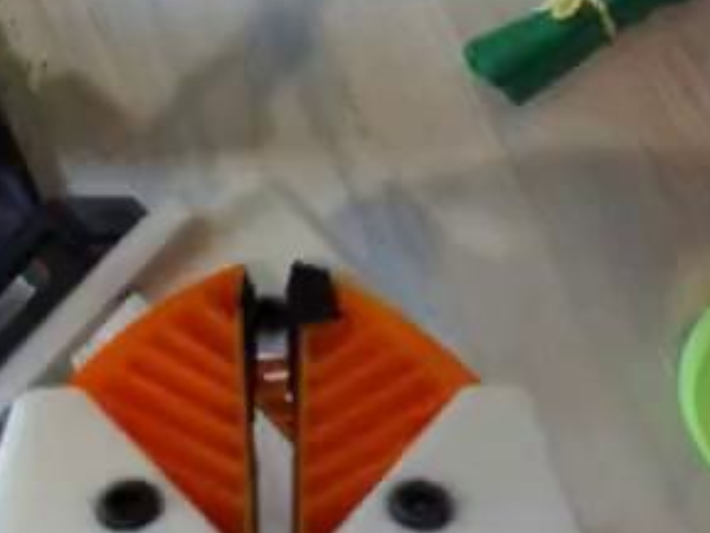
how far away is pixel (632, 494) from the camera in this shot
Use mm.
Around 377 millimeters

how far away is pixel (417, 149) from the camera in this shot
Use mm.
Around 381 millimeters

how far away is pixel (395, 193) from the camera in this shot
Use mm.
Around 384 millimeters

